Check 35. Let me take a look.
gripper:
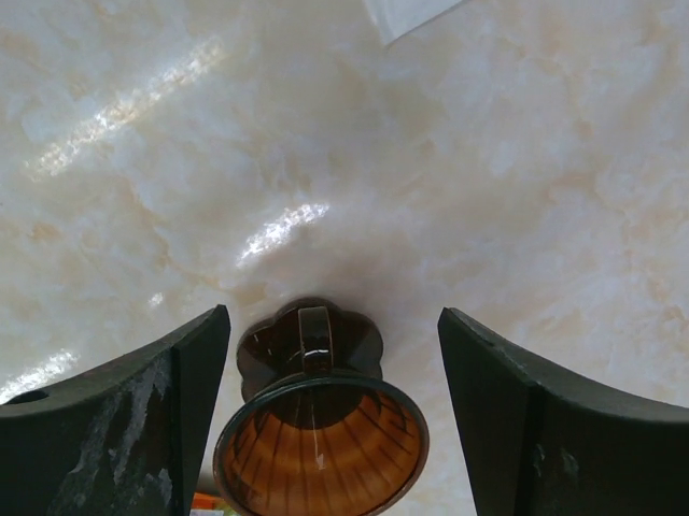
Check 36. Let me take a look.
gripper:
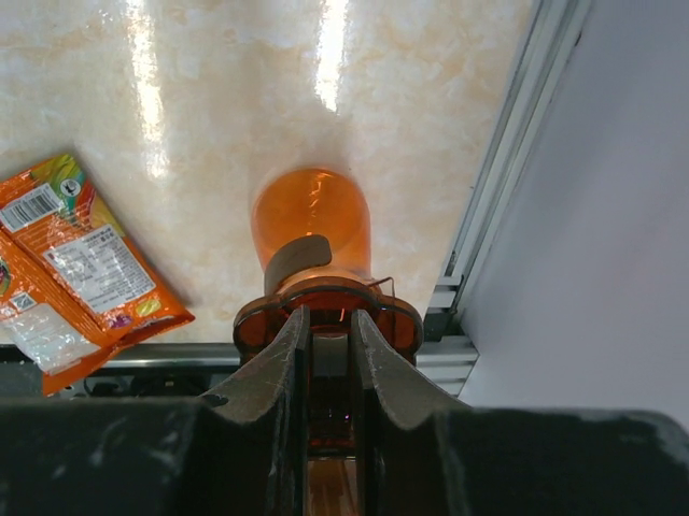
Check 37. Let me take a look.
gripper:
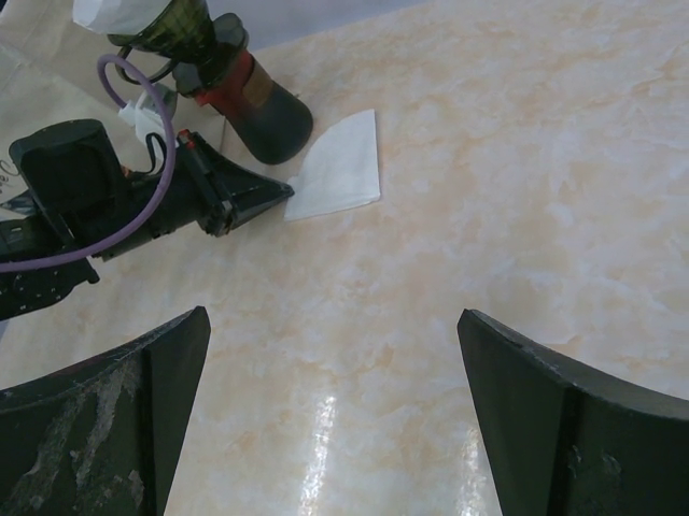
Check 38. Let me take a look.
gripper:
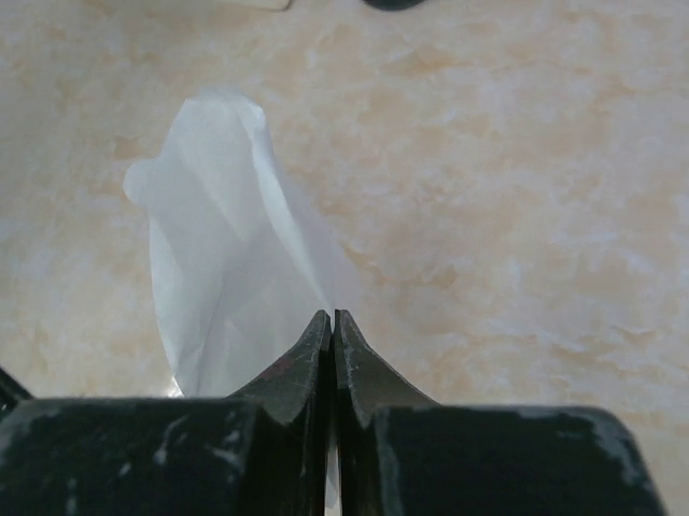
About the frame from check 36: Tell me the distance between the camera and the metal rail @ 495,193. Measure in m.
The camera sees the metal rail @ 495,193 at a depth of 0.364 m.

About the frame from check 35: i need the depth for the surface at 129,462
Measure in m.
Judging by eye, the surface at 129,462 is 0.078 m from the camera.

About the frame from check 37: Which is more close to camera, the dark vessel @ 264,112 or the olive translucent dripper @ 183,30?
Between the olive translucent dripper @ 183,30 and the dark vessel @ 264,112, the nearer to the camera turns out to be the olive translucent dripper.

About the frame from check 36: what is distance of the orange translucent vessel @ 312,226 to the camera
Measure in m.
The distance between the lens and the orange translucent vessel @ 312,226 is 0.260 m.

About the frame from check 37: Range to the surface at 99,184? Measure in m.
The camera sees the surface at 99,184 at a depth of 0.338 m.

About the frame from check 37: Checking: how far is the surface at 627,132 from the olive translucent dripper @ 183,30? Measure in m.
Going straight from the surface at 627,132 to the olive translucent dripper @ 183,30 covers 0.386 m.

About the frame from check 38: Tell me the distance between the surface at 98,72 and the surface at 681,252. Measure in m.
The distance of the surface at 98,72 from the surface at 681,252 is about 0.590 m.

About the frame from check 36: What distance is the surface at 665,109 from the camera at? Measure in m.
The distance from the camera to the surface at 665,109 is 0.244 m.

